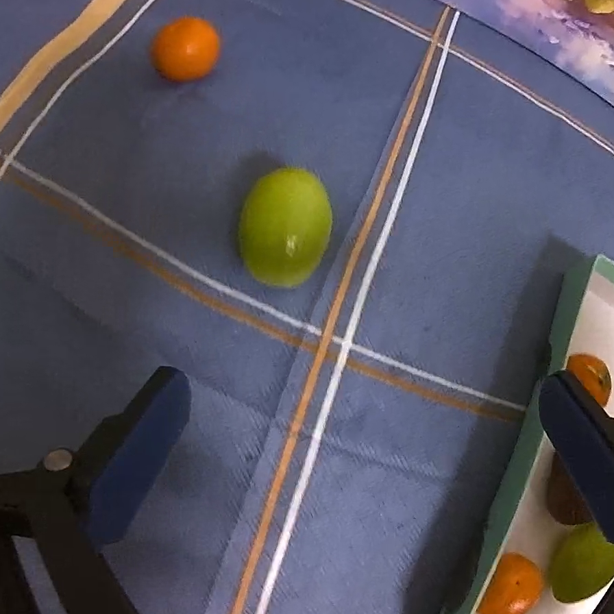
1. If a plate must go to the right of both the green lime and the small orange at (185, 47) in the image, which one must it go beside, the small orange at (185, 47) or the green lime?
the green lime
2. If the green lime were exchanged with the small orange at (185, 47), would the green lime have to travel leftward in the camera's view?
yes
